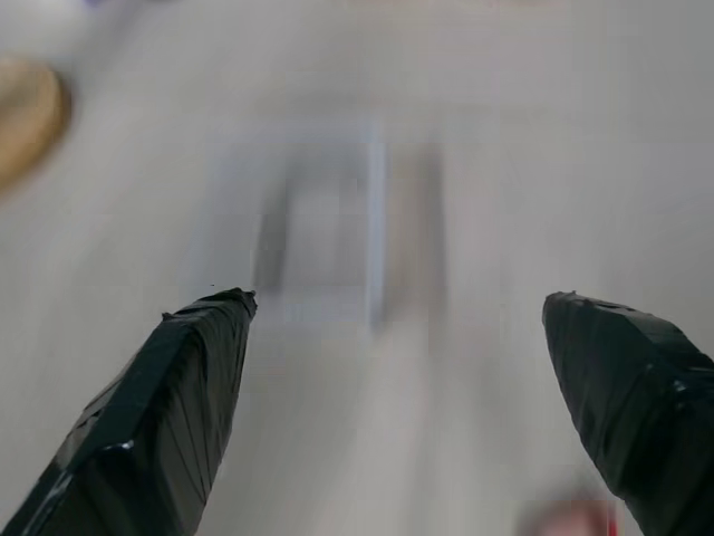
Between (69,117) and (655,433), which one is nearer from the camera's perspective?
(655,433)

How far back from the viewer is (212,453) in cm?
7.4

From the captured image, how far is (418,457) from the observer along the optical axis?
0.576 feet

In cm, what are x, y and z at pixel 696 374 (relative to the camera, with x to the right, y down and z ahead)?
(4.9, 1.5, 6.2)

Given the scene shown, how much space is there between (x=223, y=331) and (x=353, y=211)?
0.16m

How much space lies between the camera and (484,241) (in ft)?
0.71

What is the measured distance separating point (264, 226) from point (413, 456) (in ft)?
0.45

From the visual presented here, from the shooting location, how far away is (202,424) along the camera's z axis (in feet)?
0.23

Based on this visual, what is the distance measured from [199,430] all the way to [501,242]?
17.8 cm

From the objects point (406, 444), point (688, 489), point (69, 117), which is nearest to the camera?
point (688, 489)

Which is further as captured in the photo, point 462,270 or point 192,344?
point 462,270

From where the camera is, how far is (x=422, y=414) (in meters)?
0.18

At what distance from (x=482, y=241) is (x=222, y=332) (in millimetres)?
162

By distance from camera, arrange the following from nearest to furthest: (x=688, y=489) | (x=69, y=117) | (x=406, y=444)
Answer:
1. (x=688, y=489)
2. (x=406, y=444)
3. (x=69, y=117)

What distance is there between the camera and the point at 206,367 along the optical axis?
0.238 ft

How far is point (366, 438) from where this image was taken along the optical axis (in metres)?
0.18

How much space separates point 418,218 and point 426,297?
0.145ft

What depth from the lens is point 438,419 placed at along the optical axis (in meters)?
0.18

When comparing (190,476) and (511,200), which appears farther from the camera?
(511,200)

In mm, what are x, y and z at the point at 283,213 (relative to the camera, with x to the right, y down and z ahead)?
(-37, -29, 241)

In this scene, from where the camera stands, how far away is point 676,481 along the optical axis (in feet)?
0.20

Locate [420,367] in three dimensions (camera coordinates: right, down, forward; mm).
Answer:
(30, 44, 192)
